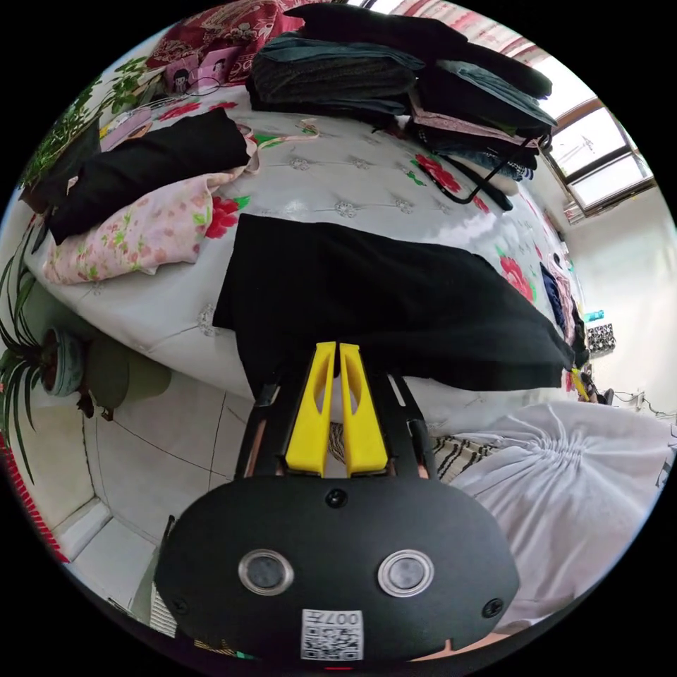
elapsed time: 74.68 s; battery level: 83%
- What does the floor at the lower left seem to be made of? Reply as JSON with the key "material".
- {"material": "tile"}
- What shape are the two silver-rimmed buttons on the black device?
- Round
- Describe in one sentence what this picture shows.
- A fisheye view from above a gripper shows folded clothes lying on a bed with a floral cover, with plants to the left and a window to the right.
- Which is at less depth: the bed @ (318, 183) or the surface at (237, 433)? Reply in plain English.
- Pretty sure it's the bed @ (318, 183).
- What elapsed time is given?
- 74.68 s
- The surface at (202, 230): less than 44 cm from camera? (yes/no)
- Yes.
